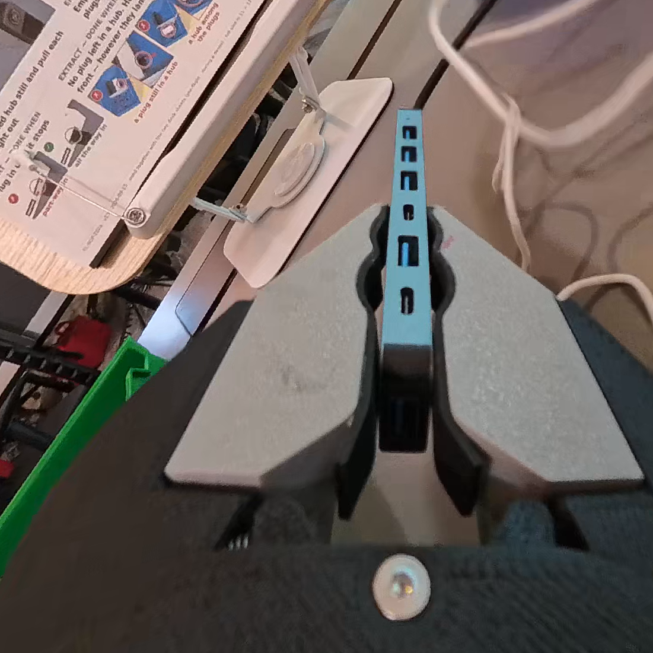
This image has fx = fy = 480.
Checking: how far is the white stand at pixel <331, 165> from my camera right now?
42.1 cm
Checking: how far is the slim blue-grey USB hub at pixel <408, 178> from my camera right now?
13.7 cm
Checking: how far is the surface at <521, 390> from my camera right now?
7.5 cm
